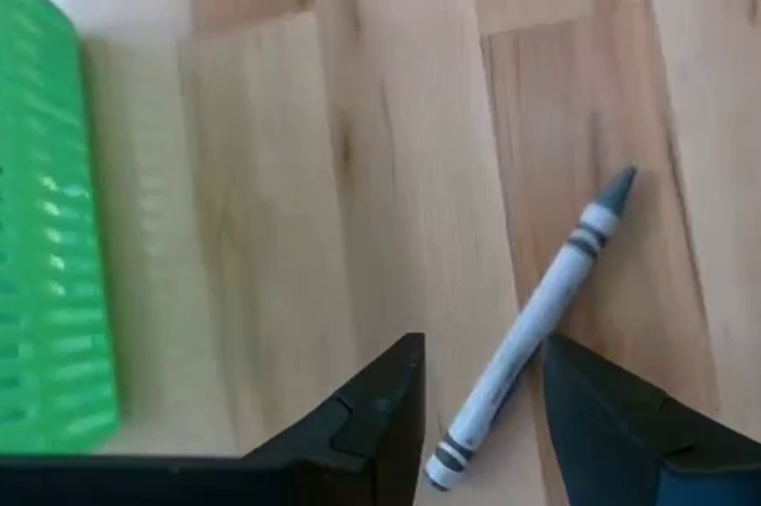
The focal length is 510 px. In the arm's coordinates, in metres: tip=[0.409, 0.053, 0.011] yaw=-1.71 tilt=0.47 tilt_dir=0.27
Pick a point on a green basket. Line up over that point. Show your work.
Green basket: pixel (28, 397)
Going straight down, the gripper lands at: (496, 354)
Offset right in the picture ~ -0.105 m
Offset up in the picture ~ -0.010 m
Picture right, in the arm's axes = (cos(yaw), sin(yaw)) = (cos(-1.71), sin(-1.71)) = (-0.139, -0.990)
Picture up, in the arm's axes = (-sin(yaw), cos(yaw)) = (0.990, -0.139)
Move = offset right * picture right + offset up * picture up = -0.105 * (-0.139, -0.990) + (-0.010) * (0.990, -0.139) = (0.005, 0.105) m
Target = tip + move = (0.409, 0.053) + (0.005, 0.105) = (0.414, 0.158) m
Length of the move = sqrt(0.005**2 + 0.105**2) = 0.105 m
Lined up already (within 0.02 m)? 0.105 >= 0.02, so no
